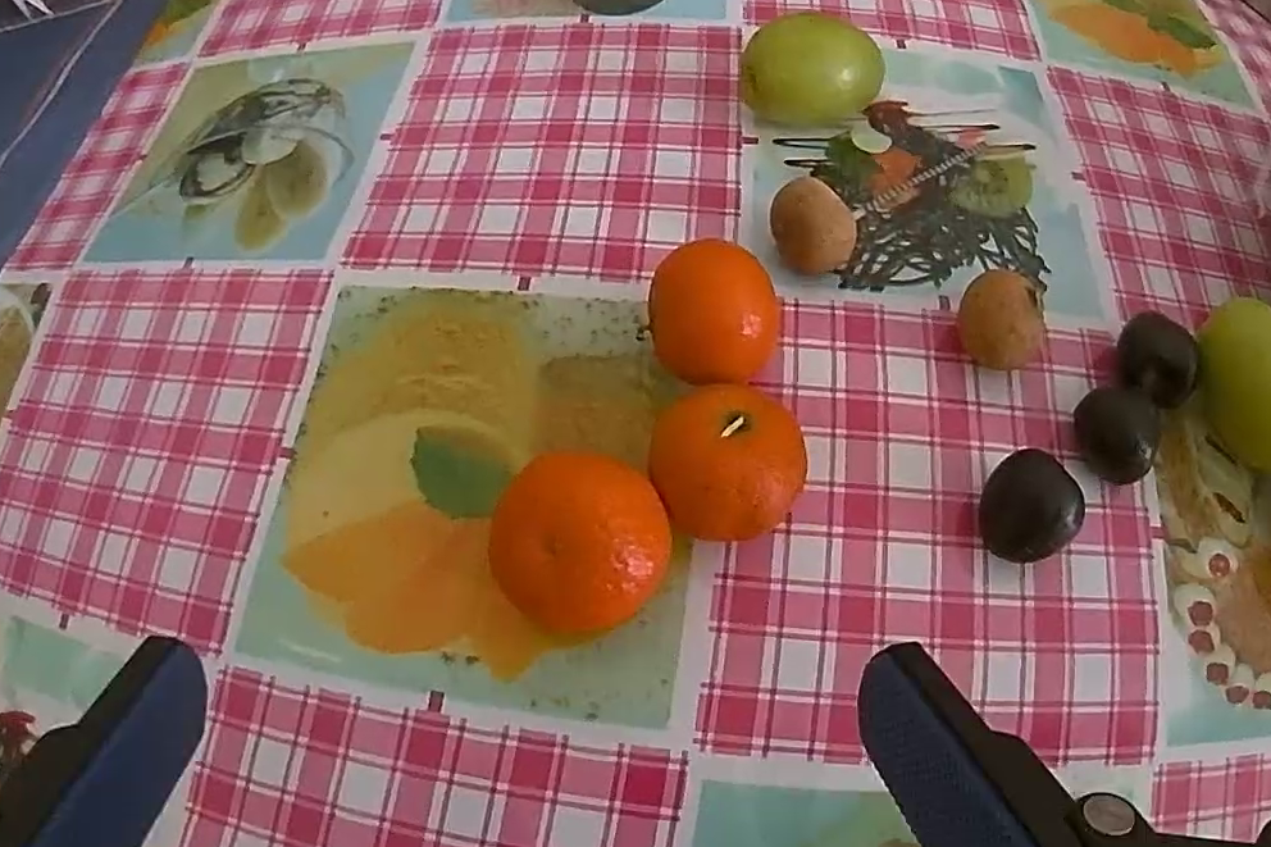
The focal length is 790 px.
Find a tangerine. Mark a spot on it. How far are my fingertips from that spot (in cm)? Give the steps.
Where the fingertips would meet: pixel (524, 617), depth ≈ 13.1 cm
Tangerine: pixel (578, 531), depth ≈ 15.9 cm
Ahead = object depth - fingertip depth = 15.9 - 13.1 = 2.8 cm
Right of the fingertips ≈ 1.1 cm
Down from the fingertips ≈ -1.1 cm
Distance = √(ahead² + right² + down²) = √(2.8² + 1.1² + (-1.1)²) = 3.2 cm
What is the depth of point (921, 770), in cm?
8.1
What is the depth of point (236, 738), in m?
0.182
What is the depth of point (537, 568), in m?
0.161
